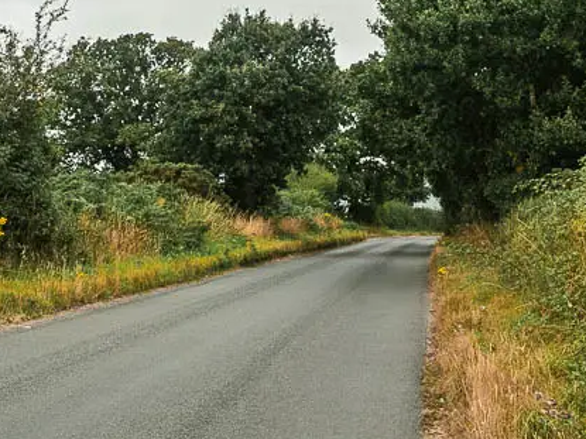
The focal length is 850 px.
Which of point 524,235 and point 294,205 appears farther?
point 294,205

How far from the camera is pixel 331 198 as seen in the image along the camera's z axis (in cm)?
6325

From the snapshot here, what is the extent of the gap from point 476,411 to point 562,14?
14.8m

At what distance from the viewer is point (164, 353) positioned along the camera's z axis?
28.4ft

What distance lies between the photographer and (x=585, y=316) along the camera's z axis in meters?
6.79

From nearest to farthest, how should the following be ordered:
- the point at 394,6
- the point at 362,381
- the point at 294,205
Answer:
the point at 362,381
the point at 394,6
the point at 294,205

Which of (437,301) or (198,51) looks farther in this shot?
(198,51)

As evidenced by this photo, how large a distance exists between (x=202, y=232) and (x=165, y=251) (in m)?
2.82

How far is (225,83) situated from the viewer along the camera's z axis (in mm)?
32097

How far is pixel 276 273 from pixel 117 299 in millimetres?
6518

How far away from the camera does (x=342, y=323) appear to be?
447 inches

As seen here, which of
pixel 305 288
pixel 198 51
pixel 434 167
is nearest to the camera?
pixel 305 288

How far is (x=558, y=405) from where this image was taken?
5404mm

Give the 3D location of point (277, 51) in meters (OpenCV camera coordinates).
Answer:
(-0.62, -6.54, 32.74)

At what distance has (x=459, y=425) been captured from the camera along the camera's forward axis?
19.0ft

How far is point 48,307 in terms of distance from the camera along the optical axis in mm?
11924

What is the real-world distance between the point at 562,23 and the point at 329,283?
786 cm

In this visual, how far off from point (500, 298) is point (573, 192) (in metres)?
1.93

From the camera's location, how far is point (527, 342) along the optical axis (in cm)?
757

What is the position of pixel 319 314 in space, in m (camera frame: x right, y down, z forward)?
(0.38, 1.36, 12.31)

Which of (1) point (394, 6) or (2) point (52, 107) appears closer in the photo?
(2) point (52, 107)

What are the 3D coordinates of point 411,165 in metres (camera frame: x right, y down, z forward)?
(3.65, -1.68, 26.36)

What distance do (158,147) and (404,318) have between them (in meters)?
23.2
